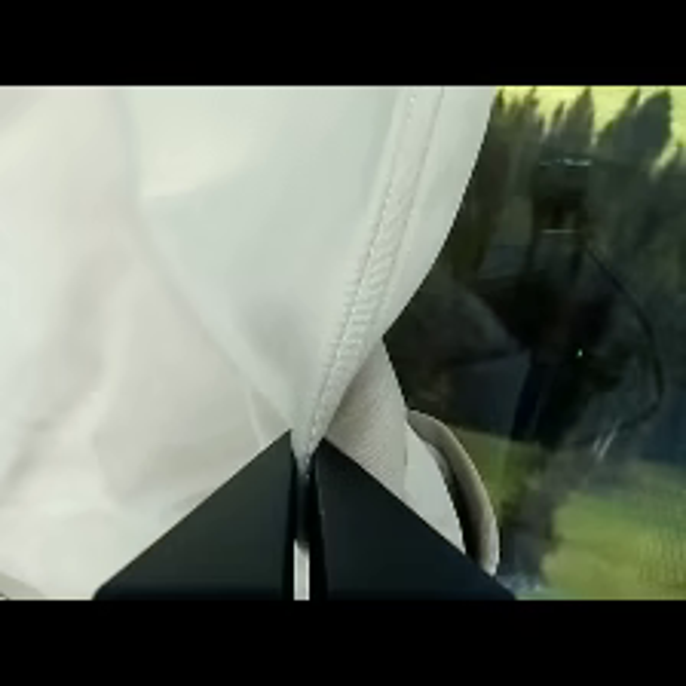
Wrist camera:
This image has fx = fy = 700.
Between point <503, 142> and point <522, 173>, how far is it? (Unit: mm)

14 mm

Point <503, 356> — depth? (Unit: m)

0.286 m

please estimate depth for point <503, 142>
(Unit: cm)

26.6 cm

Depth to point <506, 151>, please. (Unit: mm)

267 mm

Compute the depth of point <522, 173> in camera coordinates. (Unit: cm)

26.7 cm

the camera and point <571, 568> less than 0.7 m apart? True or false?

True

